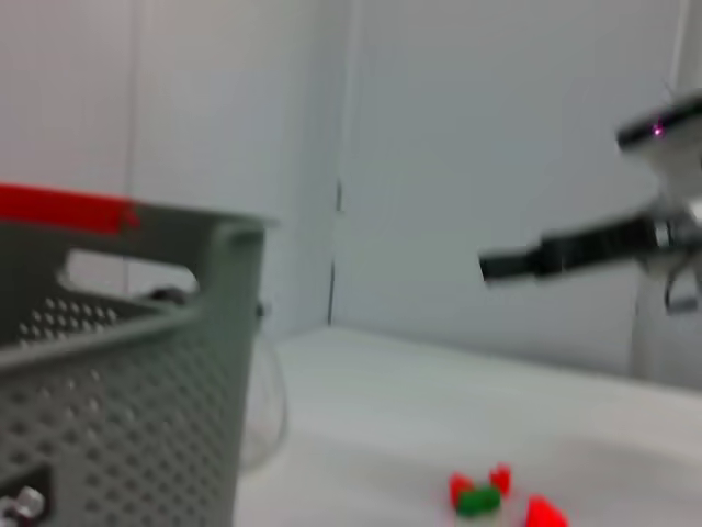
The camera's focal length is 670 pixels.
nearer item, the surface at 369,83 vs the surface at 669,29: the surface at 669,29
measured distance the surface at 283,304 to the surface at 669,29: 56 cm
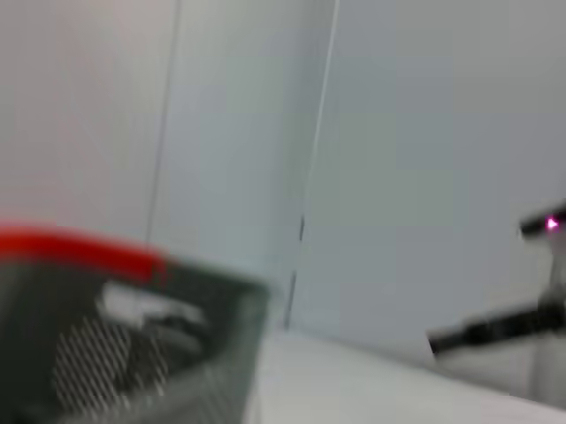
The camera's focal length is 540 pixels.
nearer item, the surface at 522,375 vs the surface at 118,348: the surface at 118,348
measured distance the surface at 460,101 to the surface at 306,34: 27 cm
